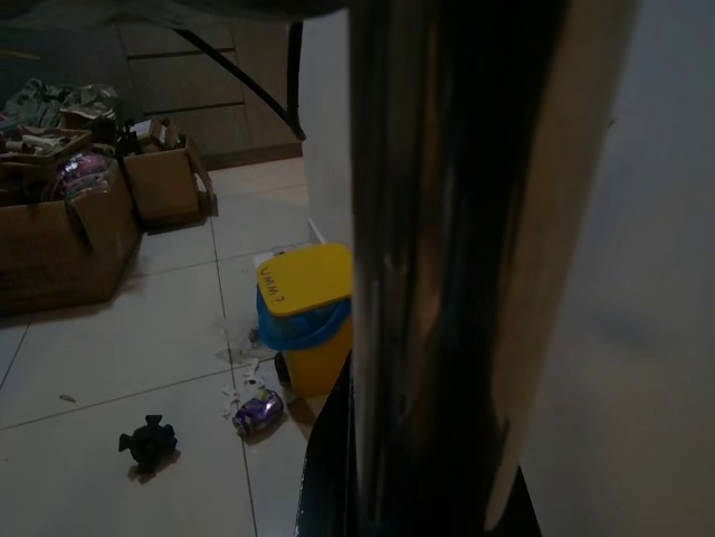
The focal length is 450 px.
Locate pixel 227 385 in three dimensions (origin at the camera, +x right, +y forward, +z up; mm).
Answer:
(-314, 1096, -293)

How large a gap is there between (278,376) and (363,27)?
1.090 meters

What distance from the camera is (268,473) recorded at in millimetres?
900

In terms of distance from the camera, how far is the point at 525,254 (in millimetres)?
66

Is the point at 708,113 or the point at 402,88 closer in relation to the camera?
the point at 402,88

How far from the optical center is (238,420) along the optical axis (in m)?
0.971

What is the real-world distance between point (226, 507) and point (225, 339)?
0.475m

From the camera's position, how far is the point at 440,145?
60 millimetres

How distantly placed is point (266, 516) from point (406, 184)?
0.922m

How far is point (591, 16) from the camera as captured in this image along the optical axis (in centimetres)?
6.3

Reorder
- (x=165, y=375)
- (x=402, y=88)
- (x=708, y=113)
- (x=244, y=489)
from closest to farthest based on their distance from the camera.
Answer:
1. (x=402, y=88)
2. (x=708, y=113)
3. (x=244, y=489)
4. (x=165, y=375)

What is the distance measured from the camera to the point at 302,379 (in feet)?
3.377

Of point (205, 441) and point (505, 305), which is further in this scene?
point (205, 441)

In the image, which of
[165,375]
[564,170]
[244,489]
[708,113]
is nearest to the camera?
[564,170]

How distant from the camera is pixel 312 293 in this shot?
979 mm

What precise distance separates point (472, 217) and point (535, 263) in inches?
0.58

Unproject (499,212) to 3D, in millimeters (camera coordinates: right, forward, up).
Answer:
(20, 62, 7)

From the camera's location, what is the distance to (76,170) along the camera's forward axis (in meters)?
1.399

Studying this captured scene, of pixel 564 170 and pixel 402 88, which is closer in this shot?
pixel 402 88

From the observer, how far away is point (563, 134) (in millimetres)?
64

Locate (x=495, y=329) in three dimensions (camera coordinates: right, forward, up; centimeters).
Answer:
(2.1, 6.8, -1.0)
